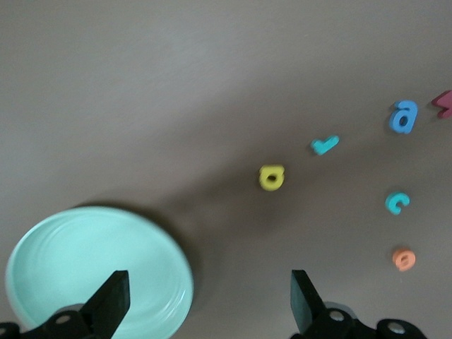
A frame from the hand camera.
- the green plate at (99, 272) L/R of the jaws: left
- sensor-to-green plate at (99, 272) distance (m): 0.317
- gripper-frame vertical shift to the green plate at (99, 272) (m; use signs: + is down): 0.067
